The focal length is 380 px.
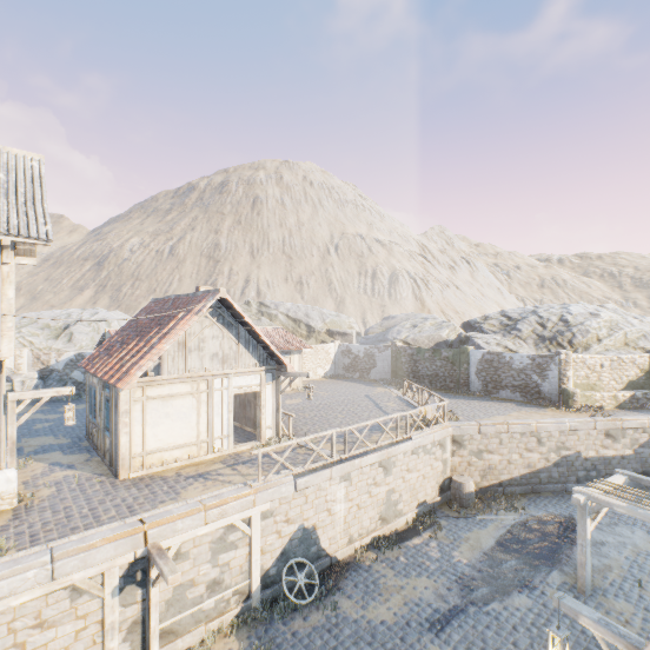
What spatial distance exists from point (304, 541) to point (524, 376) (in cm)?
1752

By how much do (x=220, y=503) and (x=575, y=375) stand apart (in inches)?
826

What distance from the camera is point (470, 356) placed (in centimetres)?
2587

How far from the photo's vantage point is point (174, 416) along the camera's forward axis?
1295 centimetres

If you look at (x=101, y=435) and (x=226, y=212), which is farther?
(x=226, y=212)

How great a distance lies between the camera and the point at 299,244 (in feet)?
237

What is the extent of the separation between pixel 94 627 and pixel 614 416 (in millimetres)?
22959

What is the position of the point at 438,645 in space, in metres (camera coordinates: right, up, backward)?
(2.88, -8.11, -9.52)

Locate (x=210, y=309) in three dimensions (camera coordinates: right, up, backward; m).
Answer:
(-4.10, 0.57, -13.59)

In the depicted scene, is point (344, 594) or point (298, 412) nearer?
point (344, 594)

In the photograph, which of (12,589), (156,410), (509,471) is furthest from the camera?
(509,471)

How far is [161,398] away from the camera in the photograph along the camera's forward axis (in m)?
12.7

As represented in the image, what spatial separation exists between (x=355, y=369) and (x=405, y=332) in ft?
18.1

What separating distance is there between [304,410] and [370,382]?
36.2 feet

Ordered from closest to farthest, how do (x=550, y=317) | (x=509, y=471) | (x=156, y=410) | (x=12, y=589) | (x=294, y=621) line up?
(x=12, y=589) → (x=294, y=621) → (x=156, y=410) → (x=509, y=471) → (x=550, y=317)

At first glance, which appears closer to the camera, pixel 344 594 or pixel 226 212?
pixel 344 594

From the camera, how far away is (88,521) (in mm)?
9456

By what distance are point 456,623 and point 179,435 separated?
1000 centimetres

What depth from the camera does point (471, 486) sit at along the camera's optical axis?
1657 centimetres

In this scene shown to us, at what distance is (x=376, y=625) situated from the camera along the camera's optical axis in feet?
33.4

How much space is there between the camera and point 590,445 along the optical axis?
18260 mm

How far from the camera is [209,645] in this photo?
31.3 ft

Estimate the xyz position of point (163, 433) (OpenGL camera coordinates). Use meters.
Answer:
(-5.38, -3.63, -12.70)
